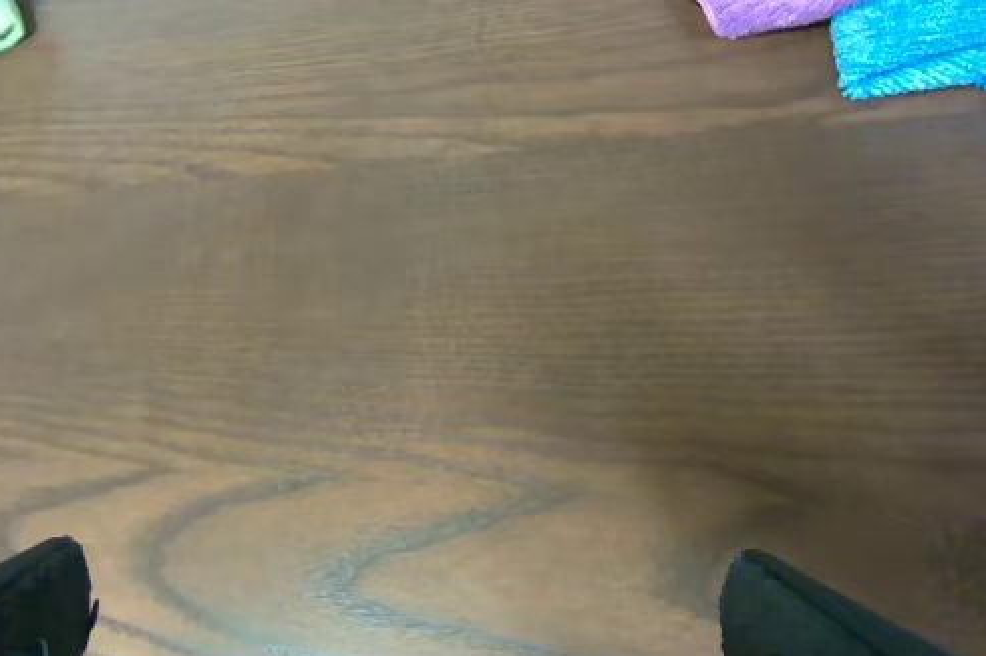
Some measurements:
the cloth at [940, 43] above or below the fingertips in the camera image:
above
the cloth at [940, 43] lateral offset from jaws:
right 22.8 centimetres
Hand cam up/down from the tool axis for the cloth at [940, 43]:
up
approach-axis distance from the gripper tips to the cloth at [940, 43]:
23.6 centimetres
